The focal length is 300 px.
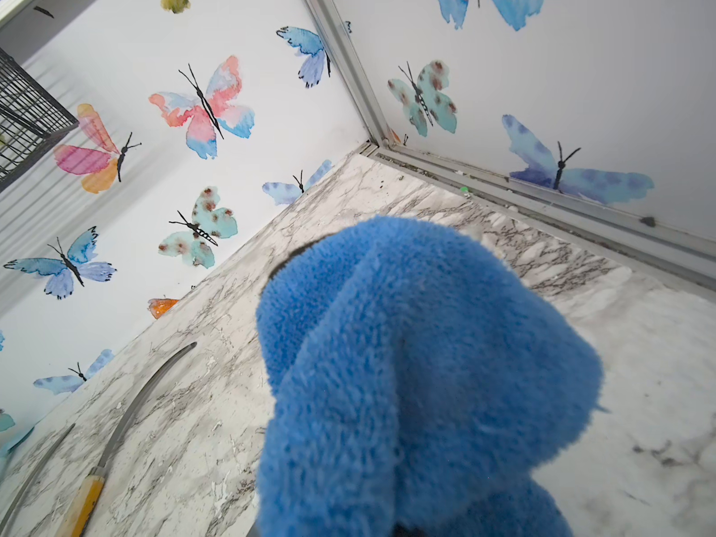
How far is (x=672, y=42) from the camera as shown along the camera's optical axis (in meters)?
0.190

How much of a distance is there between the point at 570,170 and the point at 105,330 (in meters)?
0.746

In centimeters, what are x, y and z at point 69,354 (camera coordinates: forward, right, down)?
(52.2, -54.6, 15.2)

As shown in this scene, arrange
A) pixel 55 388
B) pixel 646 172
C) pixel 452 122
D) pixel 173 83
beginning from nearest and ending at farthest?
pixel 646 172, pixel 452 122, pixel 173 83, pixel 55 388

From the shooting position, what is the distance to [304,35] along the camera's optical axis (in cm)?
47.9

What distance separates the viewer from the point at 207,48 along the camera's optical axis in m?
0.433

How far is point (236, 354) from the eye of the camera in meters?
0.350

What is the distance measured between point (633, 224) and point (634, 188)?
0.090ft

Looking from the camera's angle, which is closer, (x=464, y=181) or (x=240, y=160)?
(x=464, y=181)

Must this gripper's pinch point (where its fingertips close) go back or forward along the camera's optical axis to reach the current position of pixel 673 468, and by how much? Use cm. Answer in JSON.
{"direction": "forward", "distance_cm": 5.6}

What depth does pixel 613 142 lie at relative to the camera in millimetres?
254

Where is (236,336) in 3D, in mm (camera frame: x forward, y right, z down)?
(372, -156, 81)

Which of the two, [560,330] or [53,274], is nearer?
[560,330]

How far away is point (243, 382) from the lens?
0.315 m

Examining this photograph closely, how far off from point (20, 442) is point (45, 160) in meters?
0.462

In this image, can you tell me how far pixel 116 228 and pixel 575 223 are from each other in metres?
0.630

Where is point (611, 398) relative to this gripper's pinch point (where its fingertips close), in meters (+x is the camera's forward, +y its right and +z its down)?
(0.080, 0.144, 0.016)

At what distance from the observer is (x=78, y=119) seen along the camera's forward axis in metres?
0.400

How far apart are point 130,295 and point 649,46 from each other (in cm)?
71.1

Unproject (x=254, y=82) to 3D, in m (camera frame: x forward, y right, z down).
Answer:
(0.477, -0.170, -0.284)

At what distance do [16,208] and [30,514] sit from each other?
394 millimetres

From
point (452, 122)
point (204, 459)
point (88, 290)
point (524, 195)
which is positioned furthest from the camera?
point (88, 290)

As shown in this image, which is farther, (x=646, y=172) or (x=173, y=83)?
(x=173, y=83)

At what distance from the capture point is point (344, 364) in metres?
0.059

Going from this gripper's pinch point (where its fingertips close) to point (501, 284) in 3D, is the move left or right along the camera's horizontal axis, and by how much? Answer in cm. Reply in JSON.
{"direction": "right", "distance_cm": 4.2}

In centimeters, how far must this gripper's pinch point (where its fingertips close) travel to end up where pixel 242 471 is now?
21.1

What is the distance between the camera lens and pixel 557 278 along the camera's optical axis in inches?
9.03
